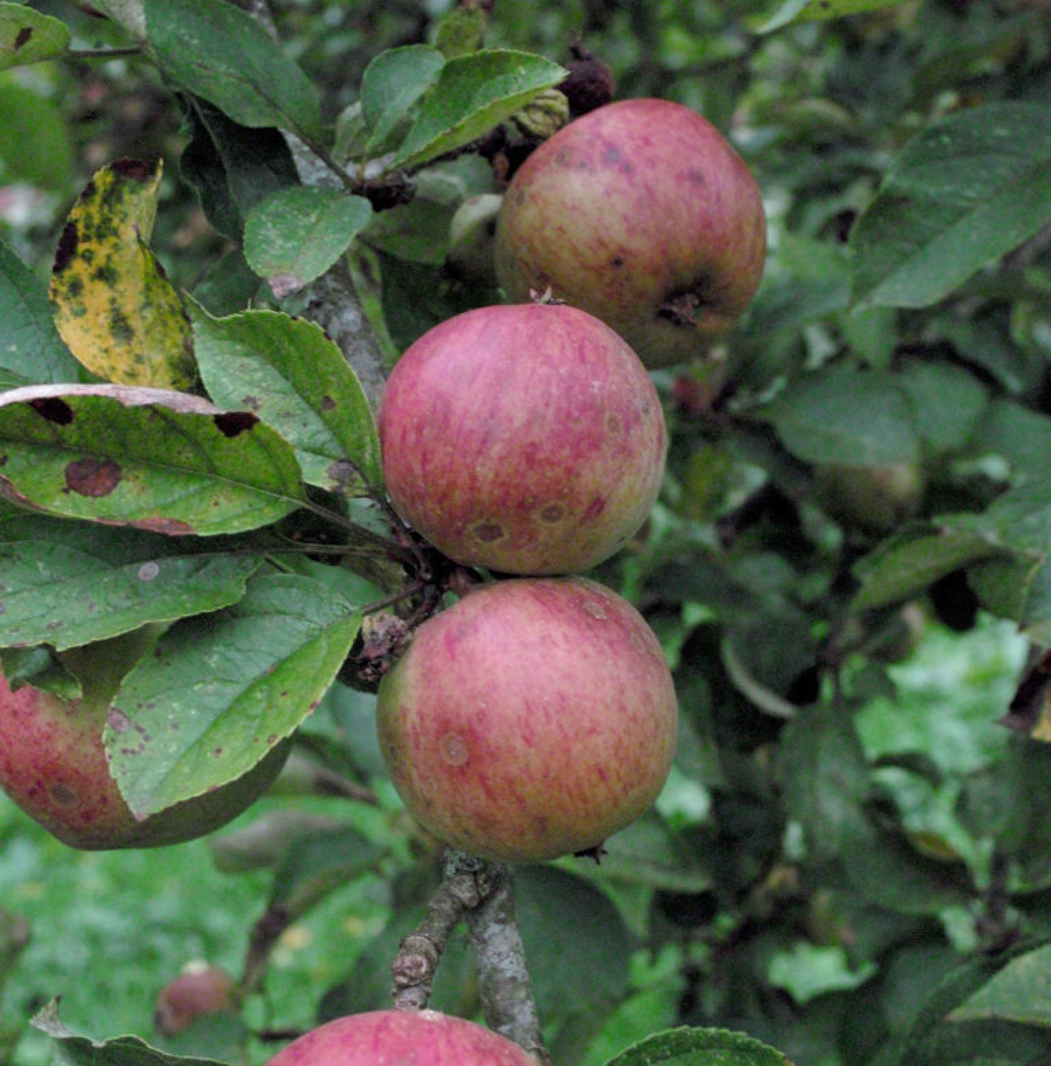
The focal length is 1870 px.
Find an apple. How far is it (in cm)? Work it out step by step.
Pixel: (530, 720)
Edge pixels: (393, 780), (661, 657)
Size in pixels = √((661 − 393)² + (780 − 657)²) = 295 px
True size ≈ 6.6 cm
Distance from the camera = focal length × true size ÷ size in pixels = 1870 × 6.6 ÷ 295 = 41.8 cm
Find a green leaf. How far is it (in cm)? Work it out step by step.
Pixel: (225, 690)
Edge pixels: (118, 783), (337, 594)
Size in pixels = √((337 − 118)² + (783 − 594)²) = 289 px
True size ≈ 6.5 cm
Distance from the camera = focal length × true size ÷ size in pixels = 1870 × 6.5 ÷ 289 = 42.1 cm
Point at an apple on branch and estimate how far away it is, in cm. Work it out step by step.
Pixel: (638, 227)
Edge pixels: (517, 173), (758, 279)
Size in pixels = √((758 − 517)² + (279 − 173)²) = 263 px
True size ≈ 6.9 cm
Distance from the camera = focal length × true size ÷ size in pixels = 1870 × 6.9 ÷ 263 = 49.1 cm
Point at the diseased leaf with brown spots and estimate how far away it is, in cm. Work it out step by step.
Pixel: (119, 285)
Edge pixels: (100, 170), (136, 383)
Size in pixels = √((136 − 100)² + (383 − 170)²) = 216 px
True size ≈ 5.3 cm
Distance from the camera = focal length × true size ÷ size in pixels = 1870 × 5.3 ÷ 216 = 45.9 cm
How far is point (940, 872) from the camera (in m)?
0.661
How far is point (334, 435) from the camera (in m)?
0.453
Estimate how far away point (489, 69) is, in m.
0.472
